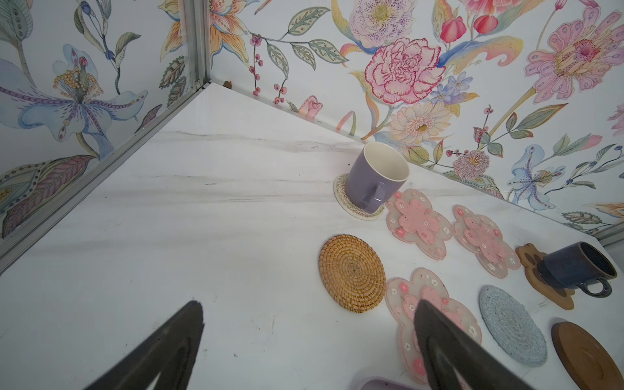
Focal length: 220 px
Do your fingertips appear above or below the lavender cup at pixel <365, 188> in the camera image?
below

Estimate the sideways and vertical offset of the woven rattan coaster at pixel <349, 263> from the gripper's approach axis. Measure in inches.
2.6 in right, then 6.1 in down

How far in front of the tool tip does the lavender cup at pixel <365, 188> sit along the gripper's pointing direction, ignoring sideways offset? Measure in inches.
~10.4 in

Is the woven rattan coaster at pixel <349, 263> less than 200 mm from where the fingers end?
no

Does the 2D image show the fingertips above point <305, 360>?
yes

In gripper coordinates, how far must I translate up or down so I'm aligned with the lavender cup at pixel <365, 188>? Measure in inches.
2.9 in down

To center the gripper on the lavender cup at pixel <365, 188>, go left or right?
right

